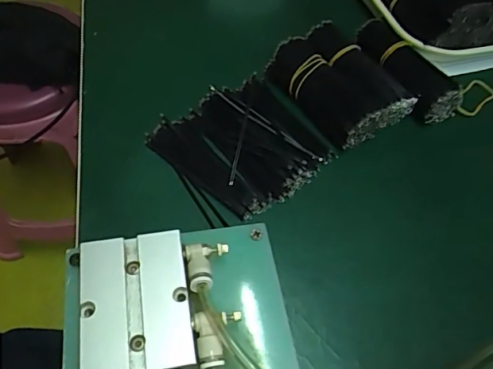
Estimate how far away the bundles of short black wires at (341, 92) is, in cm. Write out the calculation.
Endpoints: (289, 38), (381, 129)
Physical size ≈ 10.4 cm
Size in pixels = sqrt((381 - 289)^2 + (129 - 38)^2) = 129 px
Focal length ≈ 450 px
Depth = focal length * physical size / size in pixels = 450 * 10.4 / 129 = 36.3 cm
